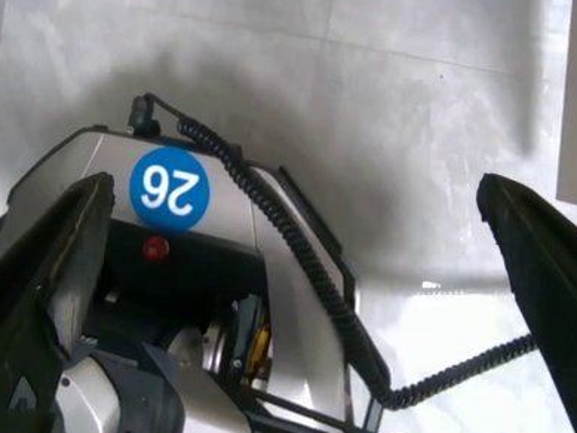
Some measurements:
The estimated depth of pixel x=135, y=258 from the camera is 0.571 m.
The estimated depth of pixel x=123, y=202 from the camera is 0.558 m.
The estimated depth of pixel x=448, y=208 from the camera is 0.747 m.
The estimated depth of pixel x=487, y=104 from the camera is 0.707 m.
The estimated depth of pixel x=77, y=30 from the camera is 0.793 m.
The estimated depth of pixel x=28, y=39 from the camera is 0.815 m.
